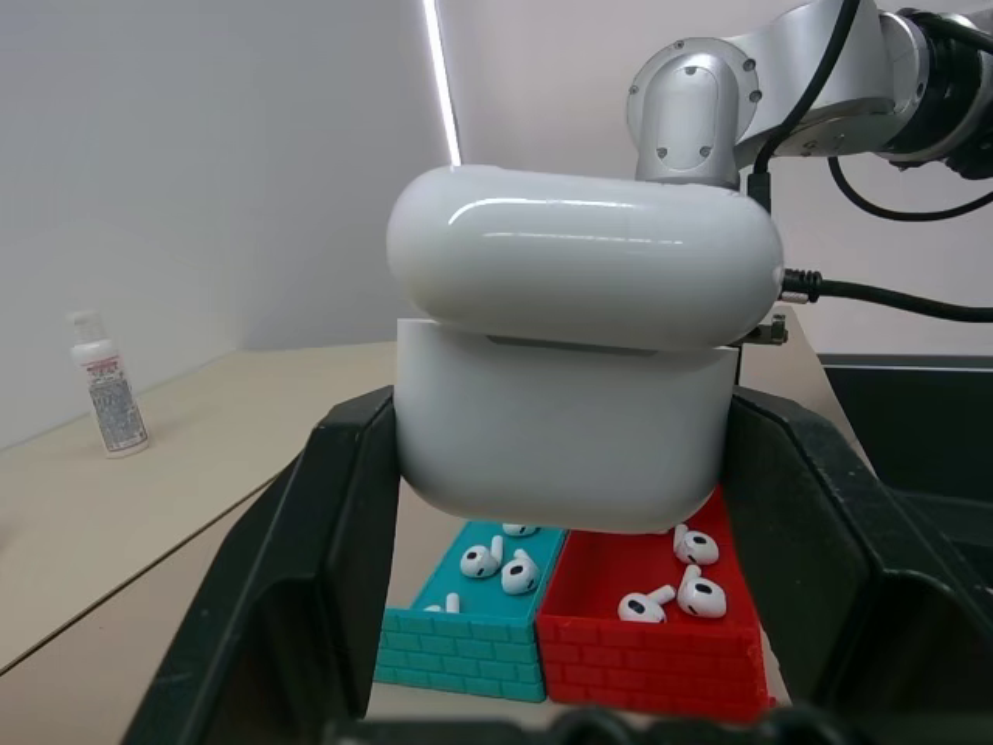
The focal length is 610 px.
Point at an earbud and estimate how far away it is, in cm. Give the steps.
Location: (694, 547)
Edge pixels: (674, 538), (717, 559)
Size in pixels = sqrt((717 - 674)^2 + (559 - 538)^2) = 48 px
True size: about 2.0 cm
Depth = focal length * true size / size in pixels = 610 * 2.0 / 48 = 25.4 cm
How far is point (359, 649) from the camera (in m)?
0.069
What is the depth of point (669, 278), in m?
0.072
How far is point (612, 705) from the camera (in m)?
0.205
